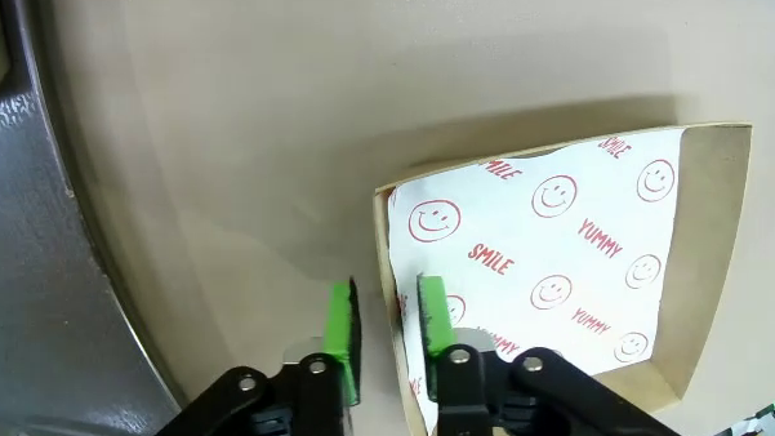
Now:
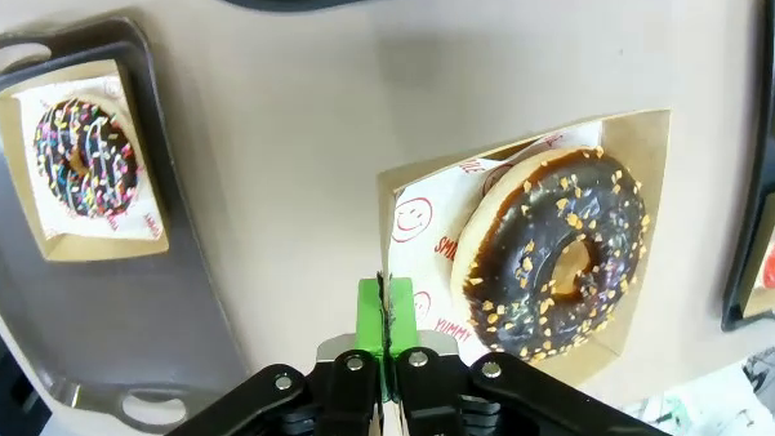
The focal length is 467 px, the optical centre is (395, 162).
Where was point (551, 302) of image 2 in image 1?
out of view
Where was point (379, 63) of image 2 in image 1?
out of view
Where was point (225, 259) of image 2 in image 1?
[121, 157]
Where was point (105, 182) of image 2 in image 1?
out of view
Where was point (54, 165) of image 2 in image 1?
out of view
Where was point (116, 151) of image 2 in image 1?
out of view
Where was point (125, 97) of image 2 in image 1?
out of view
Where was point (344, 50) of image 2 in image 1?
out of view
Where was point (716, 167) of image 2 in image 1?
out of view
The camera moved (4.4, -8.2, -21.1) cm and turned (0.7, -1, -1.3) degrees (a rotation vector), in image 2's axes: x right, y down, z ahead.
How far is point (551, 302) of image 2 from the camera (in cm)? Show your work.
In image 1: out of view, so can't triangulate
Estimated depth ≈ 16.5 cm
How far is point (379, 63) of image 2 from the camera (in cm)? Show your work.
In image 1: out of view, so can't triangulate
Estimated depth ≈ 31.2 cm
